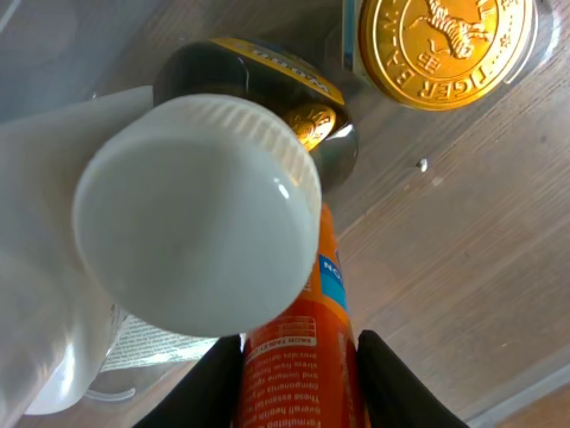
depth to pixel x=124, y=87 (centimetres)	15.2
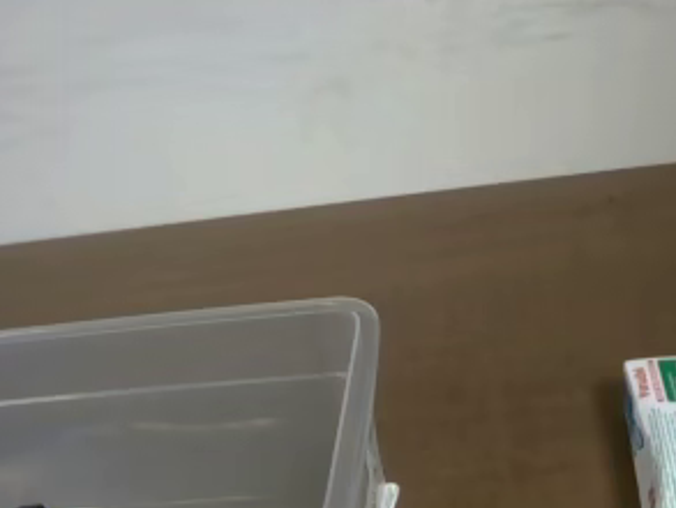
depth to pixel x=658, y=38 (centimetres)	55.8
